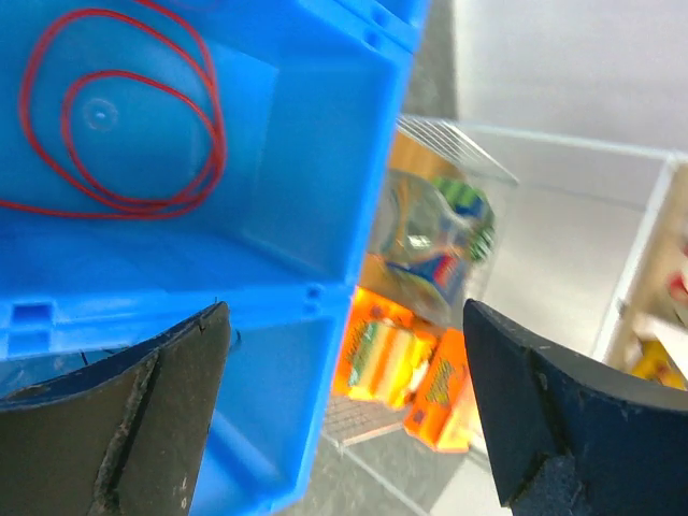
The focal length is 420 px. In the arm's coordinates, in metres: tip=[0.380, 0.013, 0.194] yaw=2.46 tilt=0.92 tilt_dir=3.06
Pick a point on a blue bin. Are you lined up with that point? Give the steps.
Blue bin: pixel (312, 77)
Going straight down, the gripper lands at: (132, 215)
Offset right in the image ≈ 0.112 m
Offset up in the image ≈ 0.078 m
Image right, in the arm's axes = (cos(yaw), sin(yaw)) = (cos(2.46), sin(2.46)) = (-0.777, 0.630)
Image up, in the arm's axes = (-sin(yaw), cos(yaw)) = (-0.630, -0.777)
Move = offset right * image right + offset up * image up = 0.112 * (-0.777, 0.630) + 0.078 * (-0.630, -0.777) = (-0.136, 0.010) m
New position = tip + move = (0.380, 0.013) + (-0.136, 0.010) = (0.244, 0.023) m
Length of the move = sqrt((-0.136)^2 + 0.010^2) = 0.136 m
Lined up (within 0.02 m)? 0.136 >= 0.02, so no
